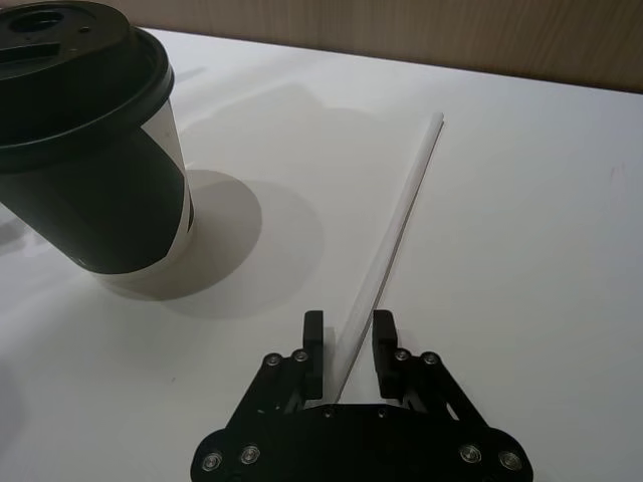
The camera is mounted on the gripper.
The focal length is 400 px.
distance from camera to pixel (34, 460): 0.15 meters
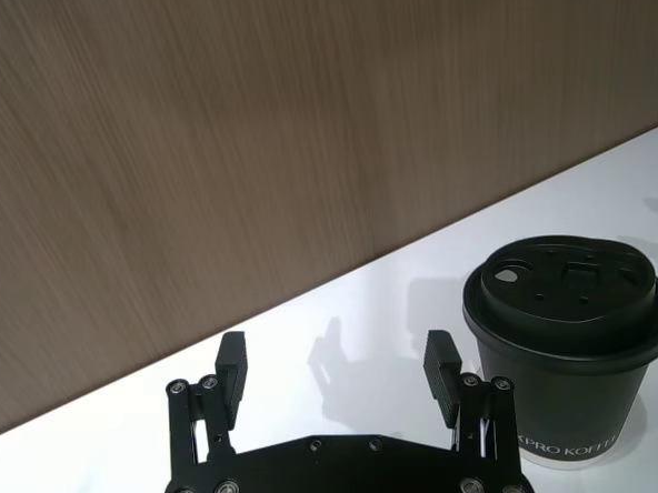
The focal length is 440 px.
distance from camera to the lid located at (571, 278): 0.20 meters
